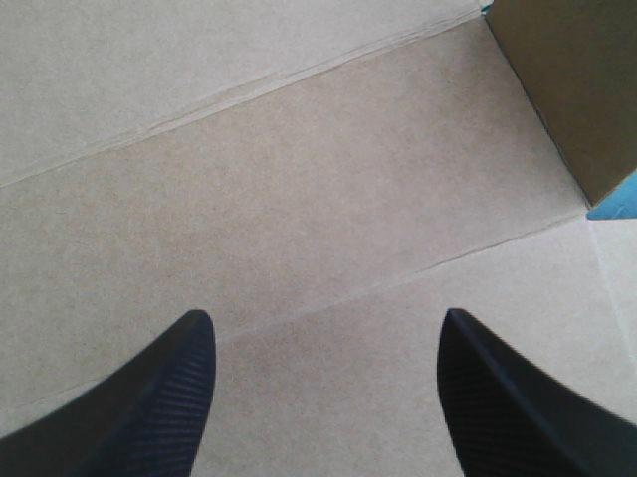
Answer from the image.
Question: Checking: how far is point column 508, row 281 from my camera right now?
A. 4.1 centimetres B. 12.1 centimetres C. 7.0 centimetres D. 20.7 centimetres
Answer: D

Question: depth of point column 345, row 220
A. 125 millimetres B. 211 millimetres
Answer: B

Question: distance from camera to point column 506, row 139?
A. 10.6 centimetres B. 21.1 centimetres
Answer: B

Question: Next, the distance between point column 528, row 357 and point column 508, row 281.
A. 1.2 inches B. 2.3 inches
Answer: A

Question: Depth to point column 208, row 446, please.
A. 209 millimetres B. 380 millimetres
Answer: A

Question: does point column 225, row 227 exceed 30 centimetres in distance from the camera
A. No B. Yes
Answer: A

